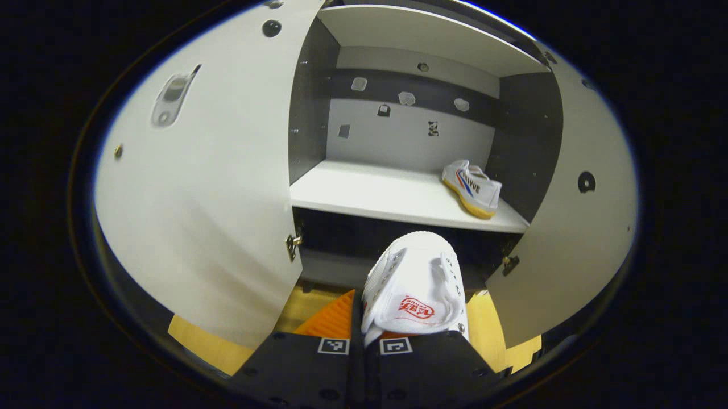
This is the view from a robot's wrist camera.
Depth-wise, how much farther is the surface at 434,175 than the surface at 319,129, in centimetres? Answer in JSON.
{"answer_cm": 8.0}
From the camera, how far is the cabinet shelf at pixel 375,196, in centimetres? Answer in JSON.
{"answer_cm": 31.9}
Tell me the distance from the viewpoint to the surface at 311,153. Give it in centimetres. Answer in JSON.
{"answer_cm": 39.6}
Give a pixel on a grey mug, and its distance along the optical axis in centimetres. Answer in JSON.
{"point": null, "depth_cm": null}
